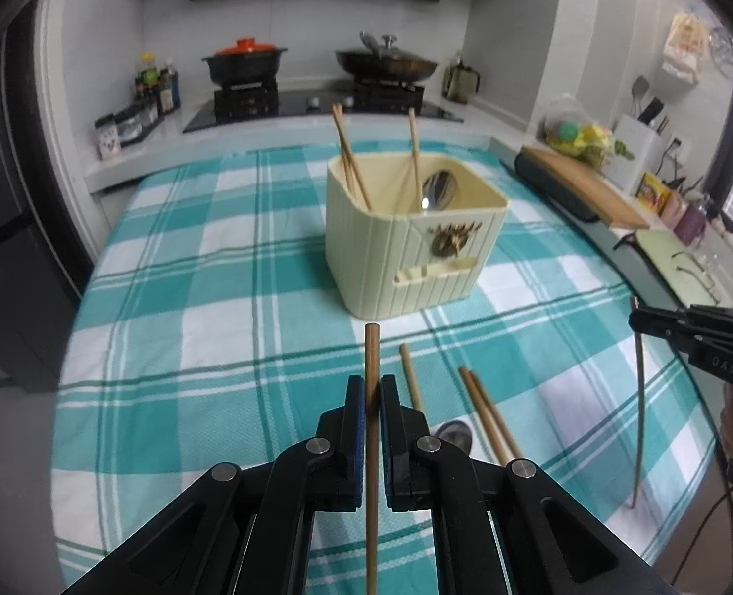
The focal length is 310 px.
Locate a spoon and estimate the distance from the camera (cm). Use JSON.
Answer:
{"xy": [438, 190], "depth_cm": 34.3}

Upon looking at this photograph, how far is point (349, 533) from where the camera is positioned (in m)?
0.174

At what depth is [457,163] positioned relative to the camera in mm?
326

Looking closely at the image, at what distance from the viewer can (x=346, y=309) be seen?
31.7 cm

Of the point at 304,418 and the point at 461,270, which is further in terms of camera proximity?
the point at 461,270

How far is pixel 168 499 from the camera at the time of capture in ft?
0.542

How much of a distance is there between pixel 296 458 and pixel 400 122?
747 mm

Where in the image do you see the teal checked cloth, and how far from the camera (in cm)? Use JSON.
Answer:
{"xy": [198, 286], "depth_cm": 31.8}

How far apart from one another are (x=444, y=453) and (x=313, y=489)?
3.3cm

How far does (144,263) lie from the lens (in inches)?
13.25

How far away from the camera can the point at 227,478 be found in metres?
0.055

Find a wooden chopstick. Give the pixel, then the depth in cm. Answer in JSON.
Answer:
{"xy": [371, 355], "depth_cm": 13.1}

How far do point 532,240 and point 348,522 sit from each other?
0.479 m

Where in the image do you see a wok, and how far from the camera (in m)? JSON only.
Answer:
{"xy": [386, 64], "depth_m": 0.644}

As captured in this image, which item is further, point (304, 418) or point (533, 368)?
point (533, 368)

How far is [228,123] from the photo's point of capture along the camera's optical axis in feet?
1.916

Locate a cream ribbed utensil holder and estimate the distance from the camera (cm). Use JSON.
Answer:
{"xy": [411, 237], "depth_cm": 24.0}

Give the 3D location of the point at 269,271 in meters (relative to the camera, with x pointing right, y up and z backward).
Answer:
(-0.113, 0.031, -0.345)

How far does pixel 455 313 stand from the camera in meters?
0.330

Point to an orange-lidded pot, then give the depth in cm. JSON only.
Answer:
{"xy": [245, 61], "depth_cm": 57.1}

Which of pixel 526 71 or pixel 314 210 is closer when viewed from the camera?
pixel 314 210

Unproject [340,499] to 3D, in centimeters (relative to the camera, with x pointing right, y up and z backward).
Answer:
(-0.6, -4.7, -6.0)

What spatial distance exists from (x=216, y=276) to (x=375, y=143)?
19.19 inches
